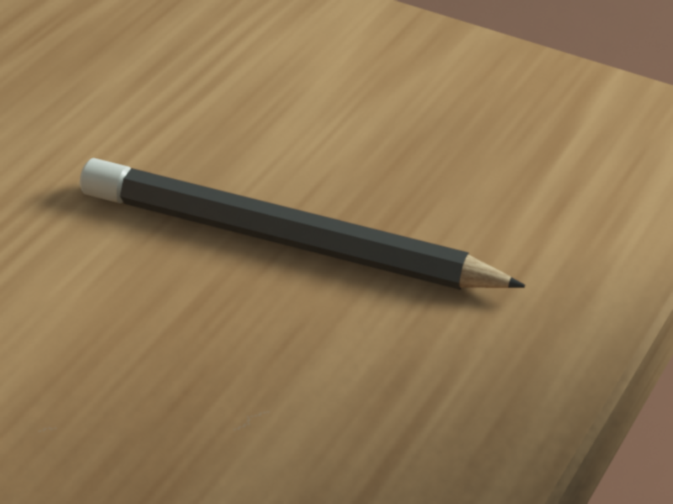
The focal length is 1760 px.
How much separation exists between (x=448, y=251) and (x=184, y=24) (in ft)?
0.47

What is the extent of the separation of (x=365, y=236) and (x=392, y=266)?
0.034 feet

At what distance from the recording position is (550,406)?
0.42 metres

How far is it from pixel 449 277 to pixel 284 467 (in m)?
0.07

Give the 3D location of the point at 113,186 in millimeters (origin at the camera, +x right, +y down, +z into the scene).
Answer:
(-60, -17, 469)

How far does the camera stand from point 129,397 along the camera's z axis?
41.6 centimetres

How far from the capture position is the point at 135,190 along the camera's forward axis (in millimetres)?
468

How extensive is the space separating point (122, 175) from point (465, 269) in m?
0.10

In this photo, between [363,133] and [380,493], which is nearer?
[380,493]

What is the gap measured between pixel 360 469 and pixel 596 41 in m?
1.45

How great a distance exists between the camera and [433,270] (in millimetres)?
448

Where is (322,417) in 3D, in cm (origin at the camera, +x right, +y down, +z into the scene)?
(-0.3, 3.9, 41.4)

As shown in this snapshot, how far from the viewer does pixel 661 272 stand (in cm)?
46.1

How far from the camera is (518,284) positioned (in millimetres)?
446

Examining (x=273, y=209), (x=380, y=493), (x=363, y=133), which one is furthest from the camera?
(x=363, y=133)

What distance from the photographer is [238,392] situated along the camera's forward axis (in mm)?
419

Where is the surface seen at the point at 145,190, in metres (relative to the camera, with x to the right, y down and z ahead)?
(-0.051, -0.016, 0.467)

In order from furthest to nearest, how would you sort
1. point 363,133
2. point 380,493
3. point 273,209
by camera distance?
point 363,133
point 273,209
point 380,493

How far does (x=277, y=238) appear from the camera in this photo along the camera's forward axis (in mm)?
460

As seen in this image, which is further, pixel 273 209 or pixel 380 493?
pixel 273 209

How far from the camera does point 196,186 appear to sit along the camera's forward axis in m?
0.47

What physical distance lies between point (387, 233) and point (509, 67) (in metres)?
0.10

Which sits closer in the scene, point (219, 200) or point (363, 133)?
point (219, 200)
